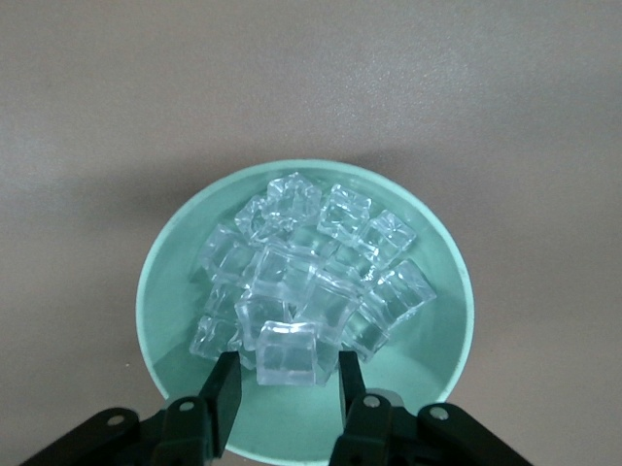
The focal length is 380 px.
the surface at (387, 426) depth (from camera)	10.4 cm
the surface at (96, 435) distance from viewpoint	10.0 cm
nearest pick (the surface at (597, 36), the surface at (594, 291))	the surface at (597, 36)
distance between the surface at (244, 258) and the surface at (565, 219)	16.3 cm
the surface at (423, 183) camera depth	18.9 cm
